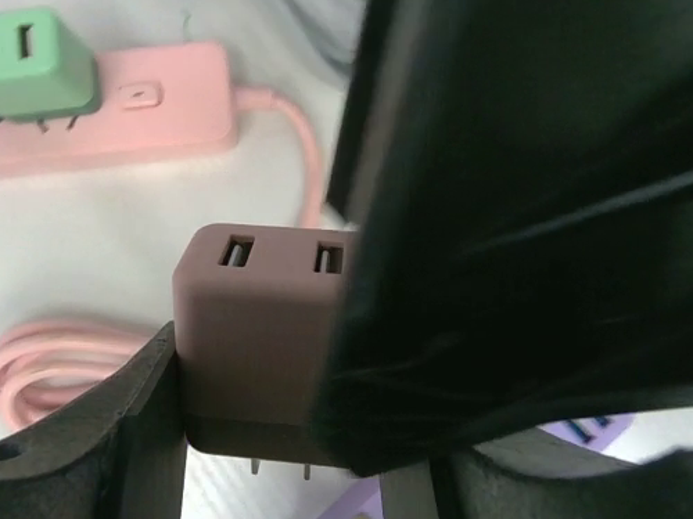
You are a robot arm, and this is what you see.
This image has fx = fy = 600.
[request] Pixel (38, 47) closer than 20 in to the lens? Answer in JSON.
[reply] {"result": true}
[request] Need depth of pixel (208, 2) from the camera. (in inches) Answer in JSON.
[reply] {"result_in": 10.9}
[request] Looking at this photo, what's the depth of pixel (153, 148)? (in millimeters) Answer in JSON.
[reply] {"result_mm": 247}
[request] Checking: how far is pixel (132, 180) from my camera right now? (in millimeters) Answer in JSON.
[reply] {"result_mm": 268}
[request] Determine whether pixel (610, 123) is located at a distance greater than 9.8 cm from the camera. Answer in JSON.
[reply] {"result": false}
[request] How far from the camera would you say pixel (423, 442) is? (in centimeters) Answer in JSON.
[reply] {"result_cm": 7.4}
